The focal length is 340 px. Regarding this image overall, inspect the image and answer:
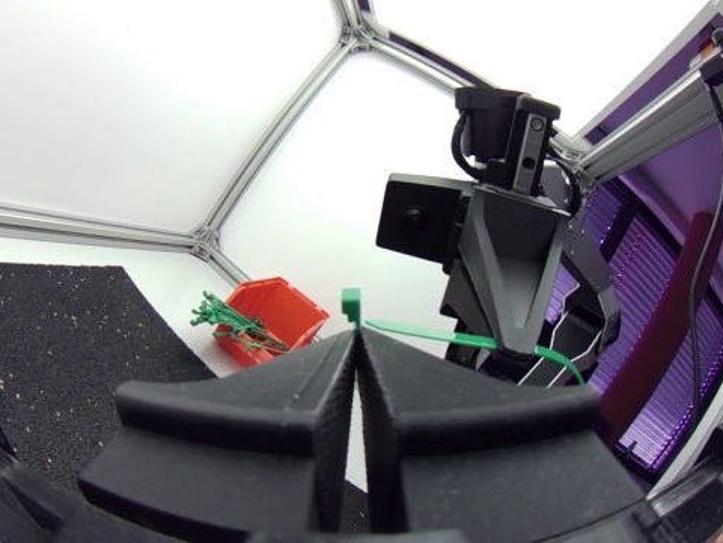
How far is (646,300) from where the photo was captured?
213.3 cm

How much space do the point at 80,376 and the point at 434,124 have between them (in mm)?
874

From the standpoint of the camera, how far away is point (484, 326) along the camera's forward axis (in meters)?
0.119

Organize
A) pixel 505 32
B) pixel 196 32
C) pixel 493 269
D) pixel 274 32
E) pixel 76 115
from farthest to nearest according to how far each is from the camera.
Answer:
pixel 274 32 > pixel 505 32 > pixel 196 32 > pixel 76 115 > pixel 493 269

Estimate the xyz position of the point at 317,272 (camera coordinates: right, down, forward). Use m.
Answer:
(-0.112, 0.002, 0.855)

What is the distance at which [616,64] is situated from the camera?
1.219 ft

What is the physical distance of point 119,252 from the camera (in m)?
0.562

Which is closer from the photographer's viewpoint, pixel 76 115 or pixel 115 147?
pixel 76 115

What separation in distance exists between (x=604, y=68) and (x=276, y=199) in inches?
32.15

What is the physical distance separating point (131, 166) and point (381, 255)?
0.599 meters

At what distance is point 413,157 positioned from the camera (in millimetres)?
807

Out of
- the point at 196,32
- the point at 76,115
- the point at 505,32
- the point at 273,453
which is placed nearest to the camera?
the point at 273,453

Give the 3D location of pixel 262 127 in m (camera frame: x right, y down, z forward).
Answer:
(-0.264, -0.381, 0.827)

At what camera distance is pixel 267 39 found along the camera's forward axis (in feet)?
1.981

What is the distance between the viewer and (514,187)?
15.2 centimetres

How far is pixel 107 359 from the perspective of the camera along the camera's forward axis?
1.070ft

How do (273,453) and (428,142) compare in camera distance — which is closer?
(273,453)

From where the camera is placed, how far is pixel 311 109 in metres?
0.849

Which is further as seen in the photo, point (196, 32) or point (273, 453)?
point (196, 32)

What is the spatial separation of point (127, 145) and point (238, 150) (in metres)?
0.345

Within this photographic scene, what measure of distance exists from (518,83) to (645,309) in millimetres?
2647

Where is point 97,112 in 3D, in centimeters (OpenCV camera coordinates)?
(-43.3, -25.0, 38.8)
